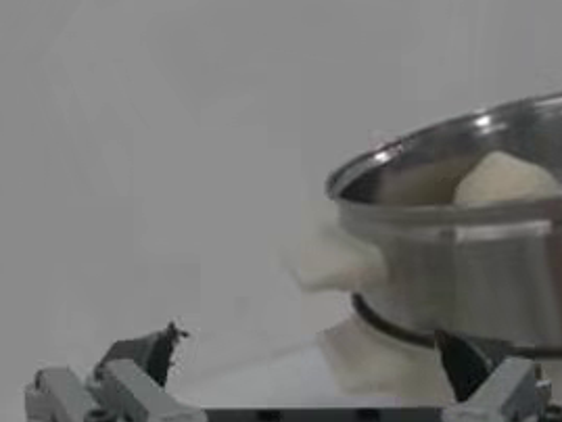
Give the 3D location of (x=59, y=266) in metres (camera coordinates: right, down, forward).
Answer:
(-0.222, 0.055, 0.687)

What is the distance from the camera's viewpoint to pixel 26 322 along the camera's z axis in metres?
0.692

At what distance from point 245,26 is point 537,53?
1.035ft

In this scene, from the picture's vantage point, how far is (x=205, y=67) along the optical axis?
2.214 ft

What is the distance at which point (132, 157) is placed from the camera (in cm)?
67.9

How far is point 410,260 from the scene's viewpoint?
1.056 ft

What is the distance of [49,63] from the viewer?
2.125 ft

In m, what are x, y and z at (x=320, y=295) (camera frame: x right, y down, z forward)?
(0.042, 0.090, 0.742)

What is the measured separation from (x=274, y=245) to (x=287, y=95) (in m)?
0.156

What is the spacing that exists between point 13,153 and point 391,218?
460 mm

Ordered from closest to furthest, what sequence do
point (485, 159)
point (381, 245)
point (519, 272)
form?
point (519, 272) → point (381, 245) → point (485, 159)

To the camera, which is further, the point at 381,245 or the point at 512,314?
the point at 381,245

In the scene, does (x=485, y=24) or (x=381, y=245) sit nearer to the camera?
(x=381, y=245)

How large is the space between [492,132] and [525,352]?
0.254 metres

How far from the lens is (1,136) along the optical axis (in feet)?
2.142

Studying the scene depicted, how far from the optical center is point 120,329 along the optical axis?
2.329ft

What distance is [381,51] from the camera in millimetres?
702

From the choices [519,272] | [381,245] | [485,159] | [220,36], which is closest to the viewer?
[519,272]

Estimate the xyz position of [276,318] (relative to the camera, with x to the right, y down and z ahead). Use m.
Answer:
(-0.005, 0.114, 0.738)

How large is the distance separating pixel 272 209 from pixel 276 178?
3.3 cm

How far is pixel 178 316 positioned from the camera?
718 mm

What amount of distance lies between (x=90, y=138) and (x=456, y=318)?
458mm
